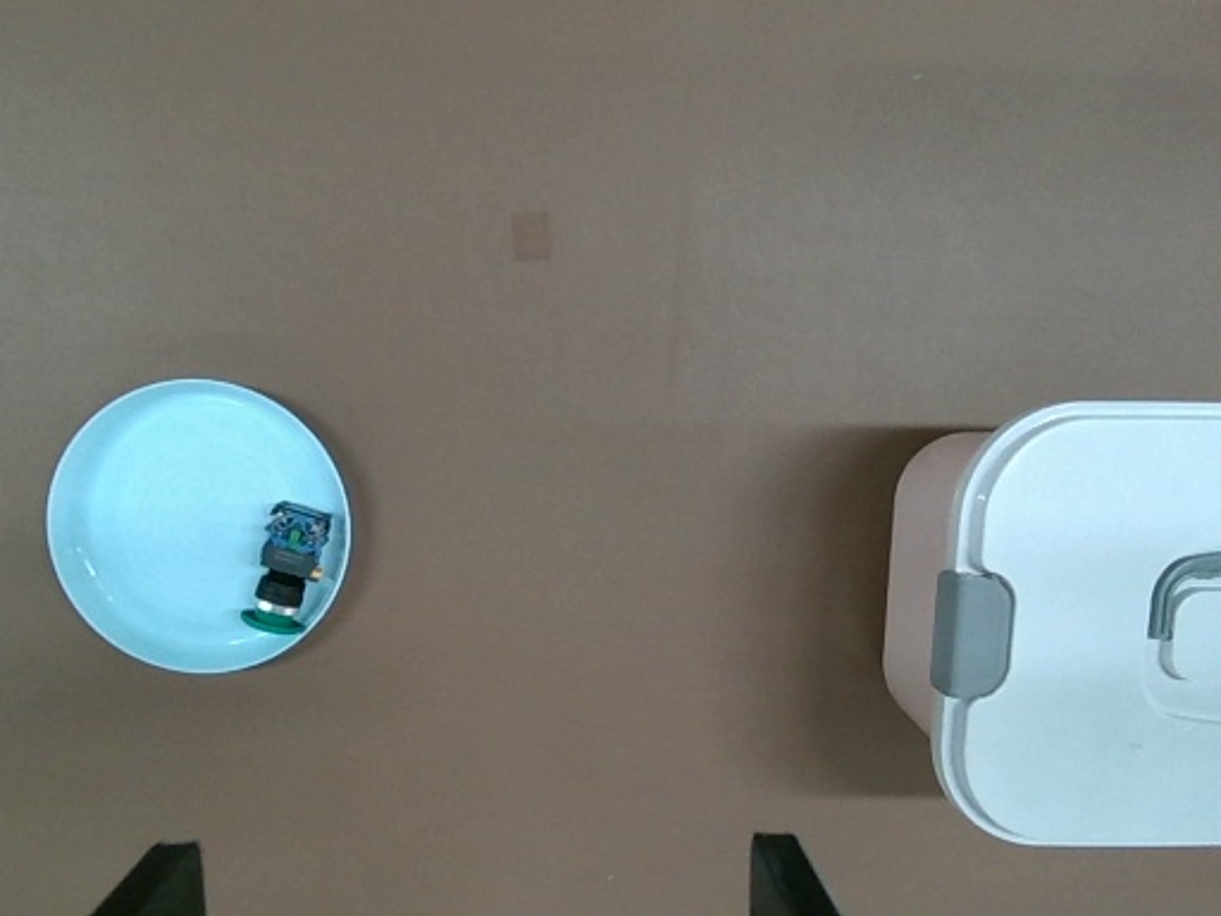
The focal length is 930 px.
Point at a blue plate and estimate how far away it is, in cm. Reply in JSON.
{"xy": [170, 480], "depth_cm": 58.4}
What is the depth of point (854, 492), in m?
0.615
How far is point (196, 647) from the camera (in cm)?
59.4
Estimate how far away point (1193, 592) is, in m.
0.470
